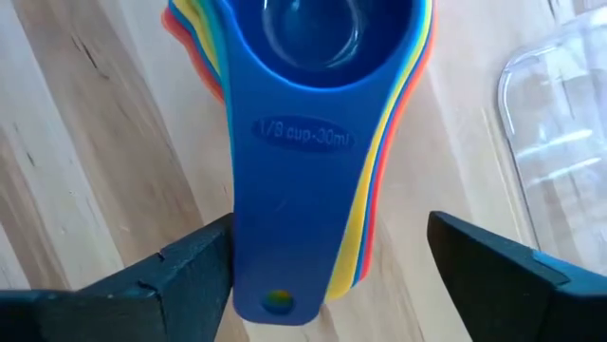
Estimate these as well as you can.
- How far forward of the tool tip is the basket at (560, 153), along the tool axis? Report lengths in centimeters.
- around 7 centimeters
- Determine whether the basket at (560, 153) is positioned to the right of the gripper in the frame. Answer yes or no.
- yes
